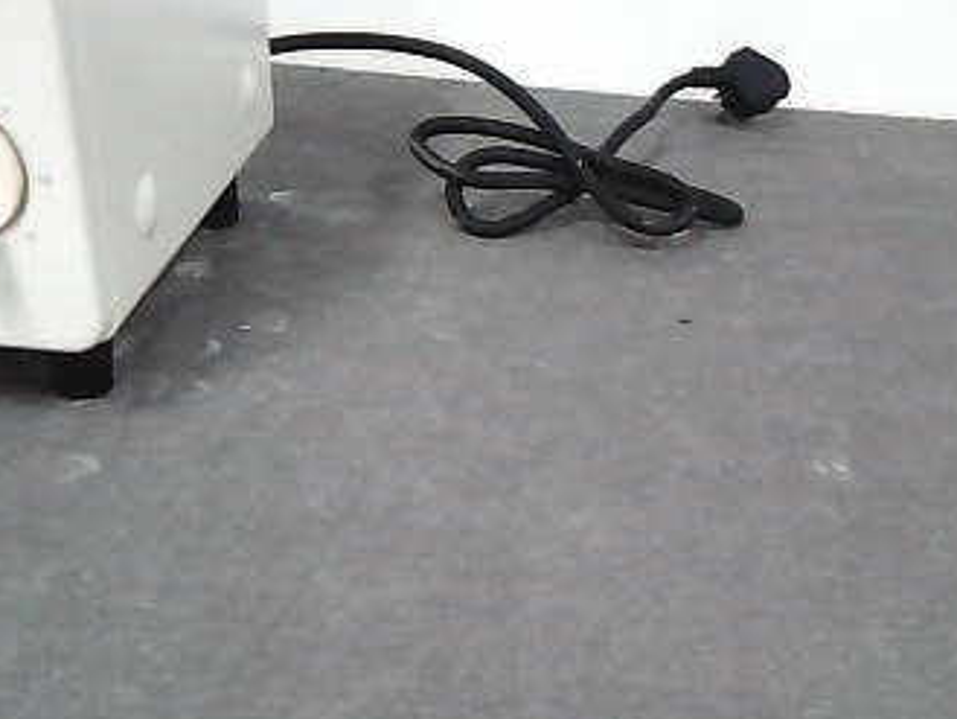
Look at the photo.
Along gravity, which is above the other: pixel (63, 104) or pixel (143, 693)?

pixel (63, 104)

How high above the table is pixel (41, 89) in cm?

10.2

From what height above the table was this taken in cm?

21.0

